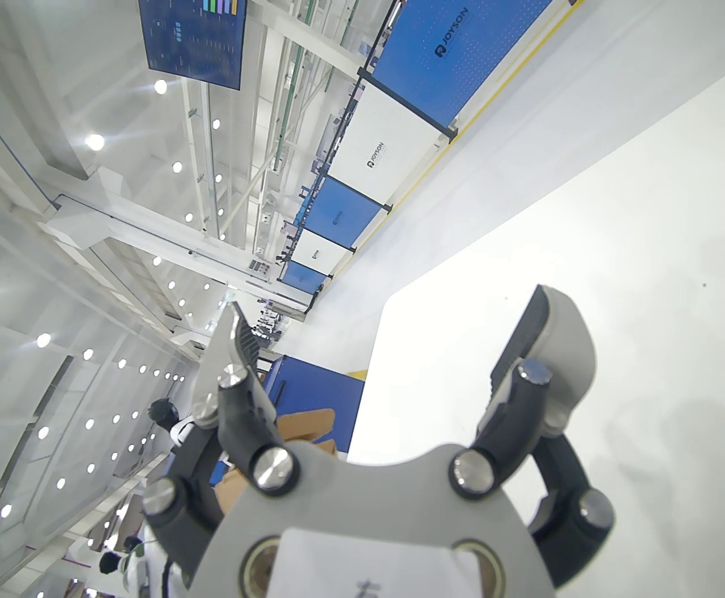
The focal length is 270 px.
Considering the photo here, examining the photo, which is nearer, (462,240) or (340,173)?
(462,240)

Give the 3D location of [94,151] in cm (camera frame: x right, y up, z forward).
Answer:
(-345.3, 164.6, 304.6)

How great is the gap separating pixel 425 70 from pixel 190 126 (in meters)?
3.736

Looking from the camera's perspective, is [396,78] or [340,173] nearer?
[396,78]

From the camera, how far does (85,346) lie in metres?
4.290

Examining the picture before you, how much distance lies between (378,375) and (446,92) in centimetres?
310.3

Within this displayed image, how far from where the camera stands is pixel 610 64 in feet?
4.713

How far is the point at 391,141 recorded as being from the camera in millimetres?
3393

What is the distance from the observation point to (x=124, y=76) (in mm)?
2923

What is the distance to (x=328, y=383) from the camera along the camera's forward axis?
1.619 meters

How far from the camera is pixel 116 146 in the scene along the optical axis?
3305 mm

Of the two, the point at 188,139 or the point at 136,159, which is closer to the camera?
the point at 136,159

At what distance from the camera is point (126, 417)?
17.512 ft

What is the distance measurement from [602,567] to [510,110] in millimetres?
2829

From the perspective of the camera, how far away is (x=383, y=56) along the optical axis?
2638 mm

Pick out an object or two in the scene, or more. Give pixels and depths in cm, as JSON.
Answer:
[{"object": "bare tabletop", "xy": [567, 255], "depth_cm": 41.7}]

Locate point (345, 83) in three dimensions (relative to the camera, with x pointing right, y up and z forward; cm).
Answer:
(-38.2, 283.7, 376.3)

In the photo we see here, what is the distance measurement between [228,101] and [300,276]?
3342mm
